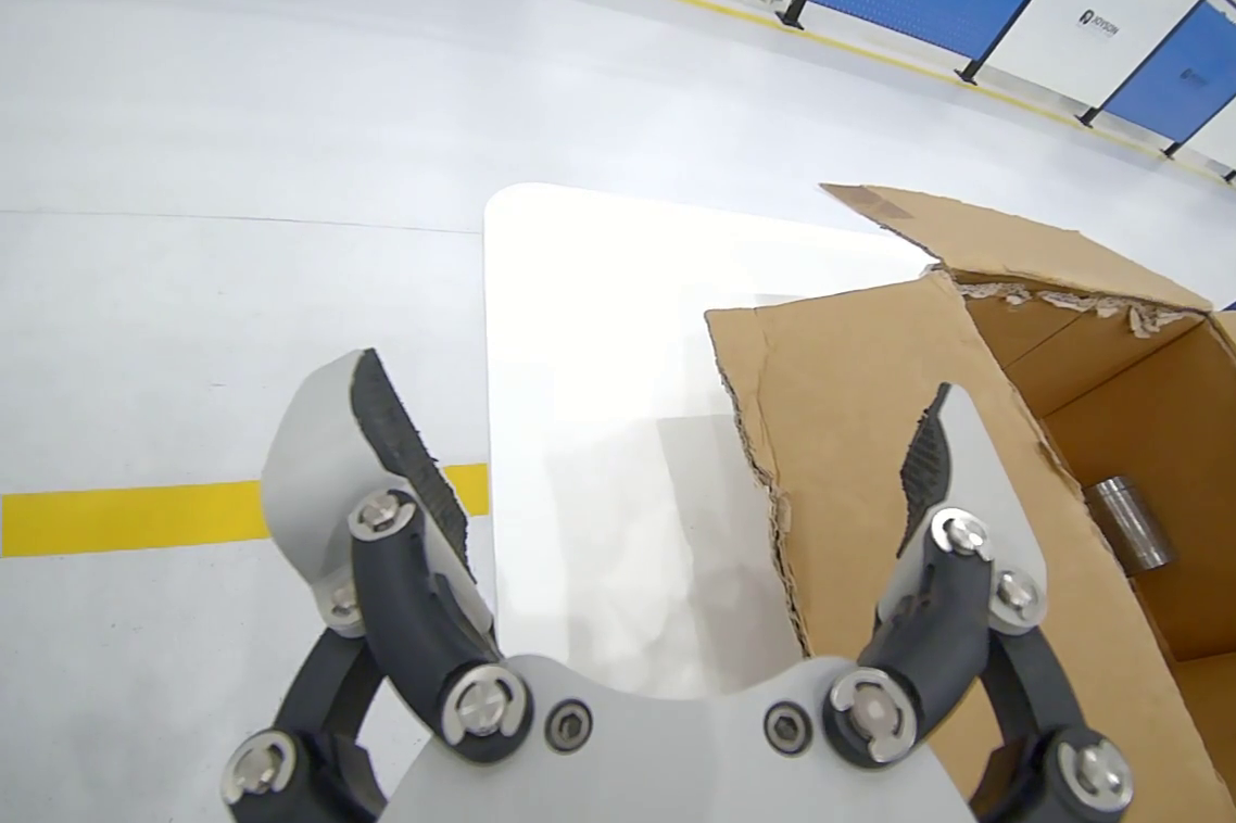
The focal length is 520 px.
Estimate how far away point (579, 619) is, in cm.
25.3
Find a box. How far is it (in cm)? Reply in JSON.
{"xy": [868, 430], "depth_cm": 20.9}
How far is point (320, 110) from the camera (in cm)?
129.3
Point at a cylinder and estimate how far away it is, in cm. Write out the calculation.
Position in the image: (1131, 519)
Edges: (1101, 481), (1154, 569)
Span in the image = sqrt((1154 - 1101)**2 + (569 - 481)**2) = 103 px
Real span ~ 7.1 cm
Depth = focal length * real span / span in the image = 520 * 7.1 / 103 = 35.8 cm
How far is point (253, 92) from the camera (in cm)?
124.7
